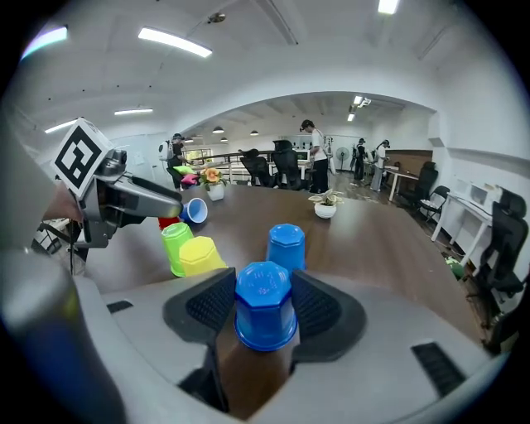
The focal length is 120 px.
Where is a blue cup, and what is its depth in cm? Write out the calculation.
Location: (286, 248)
Endpoints: (268, 250), (304, 248)
Apparent size = sqrt((304 - 268)^2 + (250 - 248)^2) = 36 px
Physical size: about 4.9 cm
Distance from the camera = focal length * physical size / apparent size = 120 * 4.9 / 36 = 16.3 cm
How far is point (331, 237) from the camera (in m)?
0.272
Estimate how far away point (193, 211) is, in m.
0.359
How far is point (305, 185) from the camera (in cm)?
198.5
